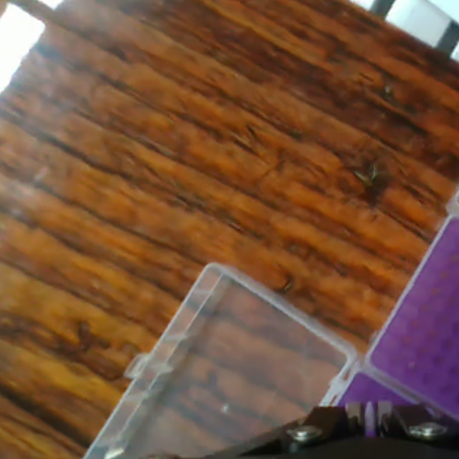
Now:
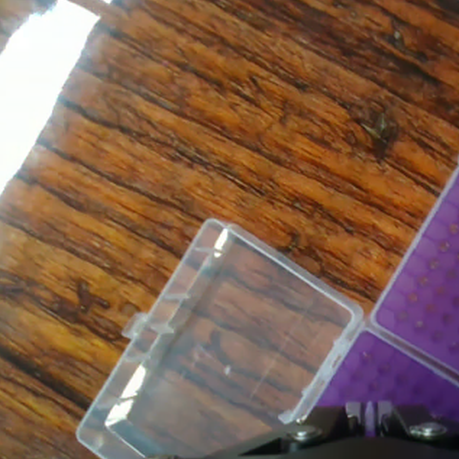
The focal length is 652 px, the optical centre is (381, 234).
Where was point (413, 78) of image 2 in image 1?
[403, 130]
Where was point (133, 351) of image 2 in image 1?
[134, 390]
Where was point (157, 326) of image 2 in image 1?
[156, 365]
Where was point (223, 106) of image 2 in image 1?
[221, 154]
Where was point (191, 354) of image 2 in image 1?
[189, 392]
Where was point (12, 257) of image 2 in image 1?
[12, 297]
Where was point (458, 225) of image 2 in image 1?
[447, 272]
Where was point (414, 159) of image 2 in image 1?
[404, 206]
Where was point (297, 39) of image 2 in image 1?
[293, 92]
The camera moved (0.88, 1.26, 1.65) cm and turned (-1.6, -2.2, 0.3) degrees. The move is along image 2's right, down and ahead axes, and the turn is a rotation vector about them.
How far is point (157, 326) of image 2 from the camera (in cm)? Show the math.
Same point in image 1: (156, 365)
Lens distortion: small
Without the rotation = (156, 365) rotated by (1.6, 2.2, -0.3) degrees = (185, 346)
Disparity in x = 185 - 157 = 28 px
Pixels from centre = 185 - 381 = -196 px
Depth = (focal length * move right - pixels from centre * move ahead) / disparity = (652 * 0.88 - (-196) * 1.65) / 28 = (573.76 - (-323.4)) / 28 = 897.16 / 28 = 32.0 cm
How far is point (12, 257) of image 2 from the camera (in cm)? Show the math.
Same point in image 1: (12, 297)
Lens distortion: small
Without the rotation = (12, 297) rotated by (1.6, 2.2, -0.3) degrees = (45, 279)
Disparity in x = 45 - 12 = 33 px
Pixels from centre = 45 - 381 = -336 px
Depth = (focal length * move right - pixels from centre * move ahead) / disparity = (652 * 0.88 - (-336) * 1.65) / 33 = (573.76 - (-554.4)) / 33 = 1128.16 / 33 = 34.2 cm
